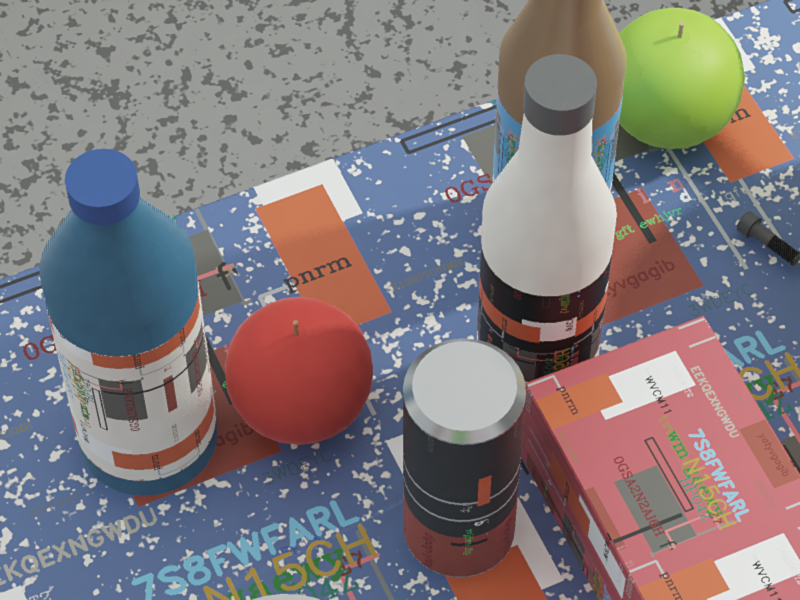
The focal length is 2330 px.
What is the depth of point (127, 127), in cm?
204.7
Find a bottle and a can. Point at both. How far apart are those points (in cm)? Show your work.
Bottle: at (548, 229), depth: about 101.8 cm
Can: at (461, 455), depth: about 99.8 cm
Gap in the image plane: about 10.5 cm
Depth gap = 101.8 - 99.8 = 2.0 cm
Distance = sqrt(gap in the image plane^2 + depth gap^2) = sqrt(10.5^2 + 2.0^2) = 10.7 cm
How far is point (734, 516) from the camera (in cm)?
104.4
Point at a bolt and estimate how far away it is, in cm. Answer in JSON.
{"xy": [767, 237], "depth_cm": 119.5}
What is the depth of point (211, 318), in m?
1.180
